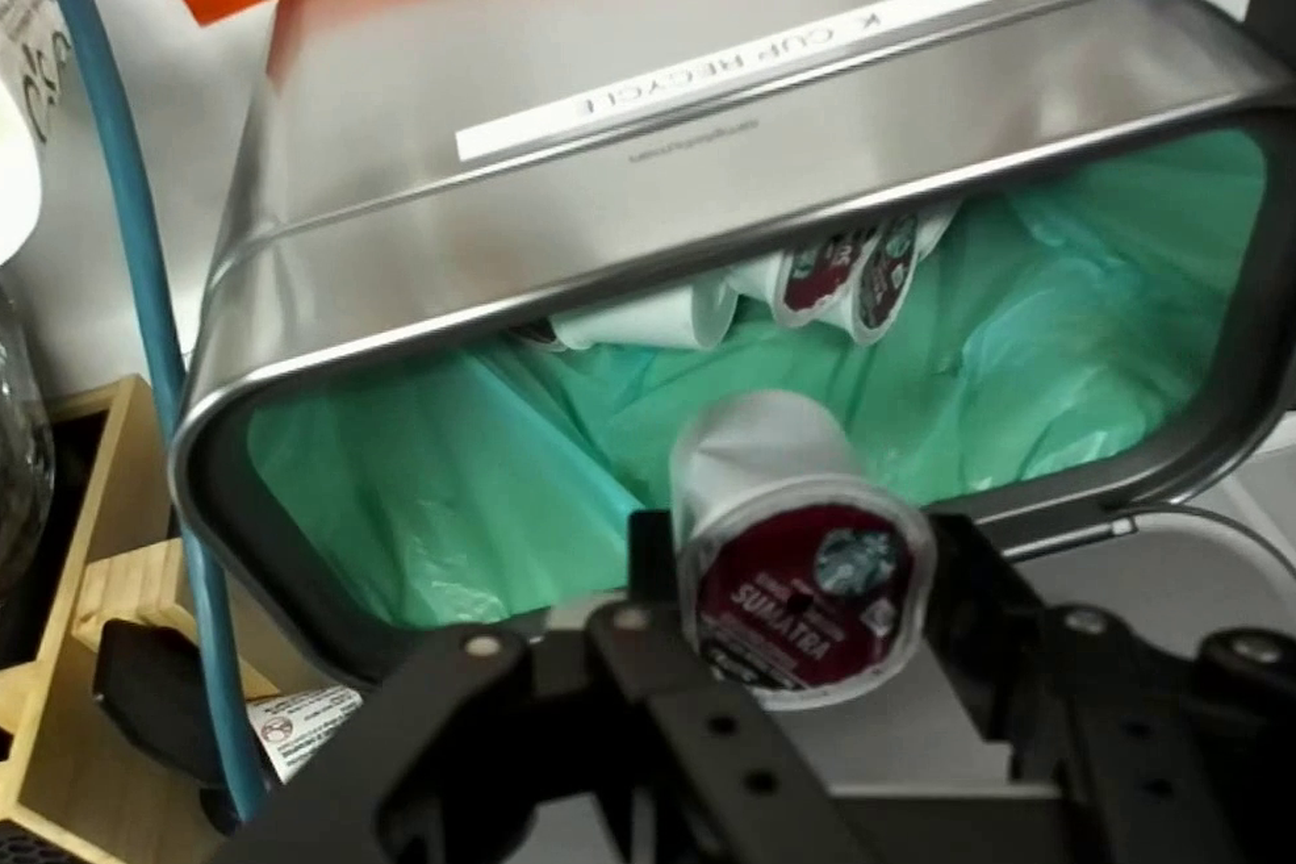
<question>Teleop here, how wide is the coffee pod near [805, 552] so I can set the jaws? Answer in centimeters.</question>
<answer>Somewhere near 4.0 centimeters.</answer>
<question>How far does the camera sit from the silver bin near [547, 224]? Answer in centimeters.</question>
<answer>The camera is 18.5 centimeters from the silver bin near [547, 224].</answer>
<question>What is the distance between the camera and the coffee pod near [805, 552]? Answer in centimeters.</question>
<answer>I'd say 14.8 centimeters.</answer>
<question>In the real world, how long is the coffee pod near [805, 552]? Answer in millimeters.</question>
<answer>I'd guess 57 millimeters.</answer>
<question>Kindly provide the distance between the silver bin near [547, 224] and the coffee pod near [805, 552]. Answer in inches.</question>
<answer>About 3.2 inches.</answer>
